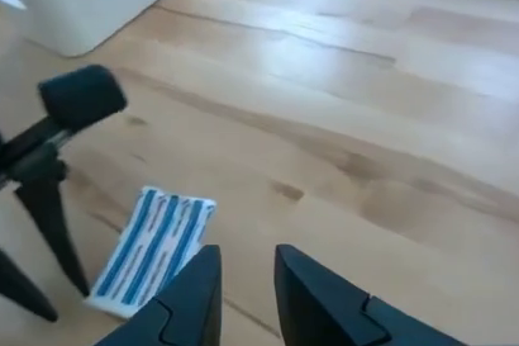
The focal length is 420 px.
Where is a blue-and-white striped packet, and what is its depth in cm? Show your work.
Position in the image: (161, 236)
Endpoints: (121, 316), (182, 197)
Size in the image = √((182 − 121)² + (316 − 197)²) = 134 px
Real size ≈ 8.7 cm
Depth = focal length × real size ÷ size in the image = 420 × 8.7 ÷ 134 = 27.3 cm
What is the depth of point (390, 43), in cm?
33.2
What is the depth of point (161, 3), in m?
0.444
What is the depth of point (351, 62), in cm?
32.8
